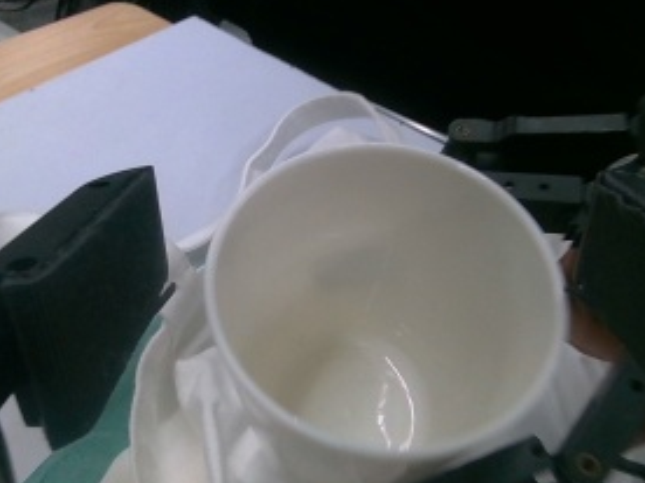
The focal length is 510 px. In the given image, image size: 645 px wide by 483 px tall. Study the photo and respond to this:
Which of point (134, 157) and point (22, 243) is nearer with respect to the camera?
point (22, 243)

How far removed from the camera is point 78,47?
1.605 ft

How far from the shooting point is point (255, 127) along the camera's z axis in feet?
1.408

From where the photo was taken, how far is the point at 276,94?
1.530 ft

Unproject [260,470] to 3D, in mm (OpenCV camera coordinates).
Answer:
(-22, 82, 181)

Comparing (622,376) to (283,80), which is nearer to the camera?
(622,376)

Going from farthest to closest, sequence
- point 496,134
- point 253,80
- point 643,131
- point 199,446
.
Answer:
point 253,80 > point 199,446 > point 496,134 > point 643,131

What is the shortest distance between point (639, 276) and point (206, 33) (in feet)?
1.676

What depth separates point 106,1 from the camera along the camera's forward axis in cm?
172.9

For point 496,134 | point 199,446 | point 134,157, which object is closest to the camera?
point 496,134

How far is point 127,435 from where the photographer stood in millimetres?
237

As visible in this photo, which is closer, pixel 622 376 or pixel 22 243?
pixel 22 243

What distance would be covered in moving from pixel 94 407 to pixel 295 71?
460mm

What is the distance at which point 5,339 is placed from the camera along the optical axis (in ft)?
0.226

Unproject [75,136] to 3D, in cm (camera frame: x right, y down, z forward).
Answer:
(-18.2, -7.8, 38.0)

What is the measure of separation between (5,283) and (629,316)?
0.307 feet

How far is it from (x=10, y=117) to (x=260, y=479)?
33.8 centimetres

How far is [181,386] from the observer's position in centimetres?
20.7

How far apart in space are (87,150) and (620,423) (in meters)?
0.367

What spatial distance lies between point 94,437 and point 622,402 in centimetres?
21.2

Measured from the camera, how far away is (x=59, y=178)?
1.149 ft

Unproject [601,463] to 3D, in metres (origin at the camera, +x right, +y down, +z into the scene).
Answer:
(0.069, 0.055, 0.122)

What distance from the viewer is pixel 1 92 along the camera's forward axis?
1.396 ft
